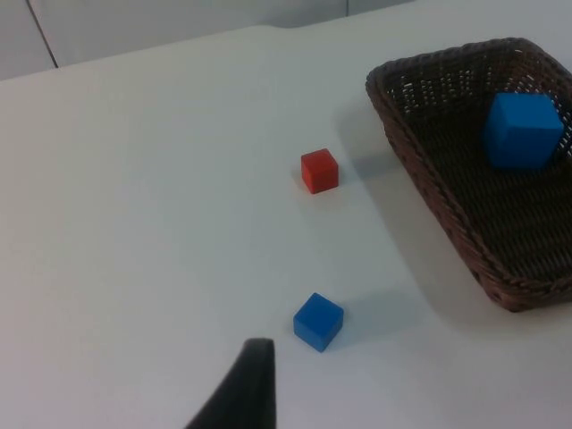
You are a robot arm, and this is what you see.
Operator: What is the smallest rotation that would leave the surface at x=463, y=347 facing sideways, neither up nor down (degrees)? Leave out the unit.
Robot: 90
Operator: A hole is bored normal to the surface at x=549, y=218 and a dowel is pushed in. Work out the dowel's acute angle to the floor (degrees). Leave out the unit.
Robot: 89
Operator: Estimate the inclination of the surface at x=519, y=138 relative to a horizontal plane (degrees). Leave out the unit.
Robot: 89
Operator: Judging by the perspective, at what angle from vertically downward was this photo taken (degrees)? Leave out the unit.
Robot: 41
